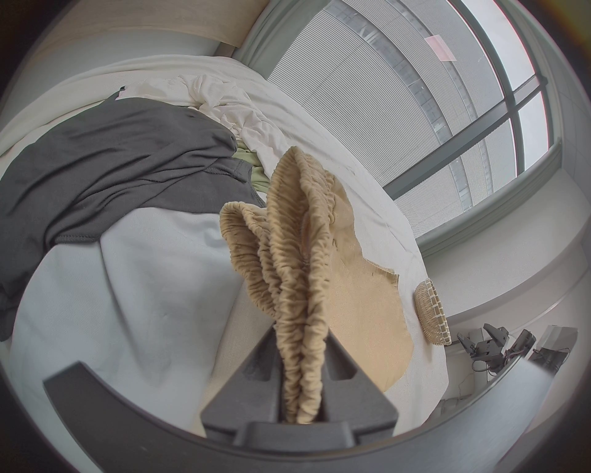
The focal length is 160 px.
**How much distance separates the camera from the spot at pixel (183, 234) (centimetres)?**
The depth is 11.8 centimetres.

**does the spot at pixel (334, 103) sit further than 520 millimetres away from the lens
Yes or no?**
yes

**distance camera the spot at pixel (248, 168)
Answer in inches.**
That's 8.3 inches.

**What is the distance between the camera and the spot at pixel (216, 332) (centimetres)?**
Depth: 11.7 centimetres.

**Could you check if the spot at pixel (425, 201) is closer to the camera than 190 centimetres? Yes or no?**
yes

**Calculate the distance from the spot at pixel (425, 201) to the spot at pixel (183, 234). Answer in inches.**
Looks like 70.8 inches.

